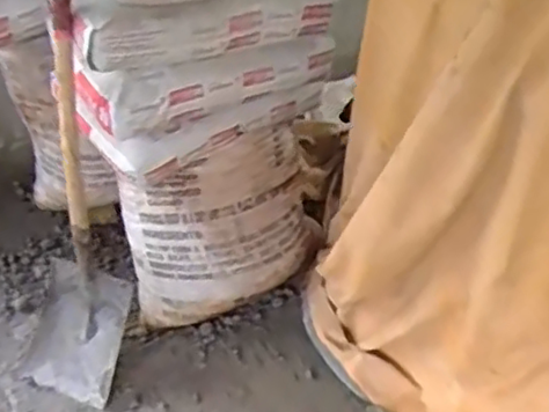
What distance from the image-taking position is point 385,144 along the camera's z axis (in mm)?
1476

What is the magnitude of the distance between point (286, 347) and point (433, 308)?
49.9 cm

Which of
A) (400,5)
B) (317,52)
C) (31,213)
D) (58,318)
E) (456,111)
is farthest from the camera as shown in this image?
(31,213)

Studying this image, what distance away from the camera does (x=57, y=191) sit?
2224mm

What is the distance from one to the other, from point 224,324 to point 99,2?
35.80 inches

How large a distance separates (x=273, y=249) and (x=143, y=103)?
56.9 cm

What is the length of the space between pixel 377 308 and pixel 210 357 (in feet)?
1.542

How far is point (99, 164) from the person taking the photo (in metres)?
2.001

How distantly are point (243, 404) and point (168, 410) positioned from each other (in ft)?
0.640

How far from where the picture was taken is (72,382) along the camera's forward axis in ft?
5.974

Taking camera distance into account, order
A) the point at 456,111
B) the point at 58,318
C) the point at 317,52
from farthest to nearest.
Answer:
the point at 58,318 > the point at 317,52 > the point at 456,111

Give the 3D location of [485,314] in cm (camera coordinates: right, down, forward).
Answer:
(37.7, 19.3, 132.4)

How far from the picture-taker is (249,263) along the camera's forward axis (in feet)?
6.308

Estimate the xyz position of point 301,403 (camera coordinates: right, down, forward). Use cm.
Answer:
(6.8, 48.3, 185.8)

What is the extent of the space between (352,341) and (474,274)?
570 mm

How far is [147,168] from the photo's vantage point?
167.5cm

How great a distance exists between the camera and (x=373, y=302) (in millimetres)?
1728

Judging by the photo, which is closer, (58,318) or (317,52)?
(317,52)

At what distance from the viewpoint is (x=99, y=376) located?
1.804 meters

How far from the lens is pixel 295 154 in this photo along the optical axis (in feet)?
6.245

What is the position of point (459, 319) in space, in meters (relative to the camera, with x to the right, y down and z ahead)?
(0.373, 0.230, 1.502)

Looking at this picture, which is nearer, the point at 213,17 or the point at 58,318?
the point at 213,17

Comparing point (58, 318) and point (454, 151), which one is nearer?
point (454, 151)
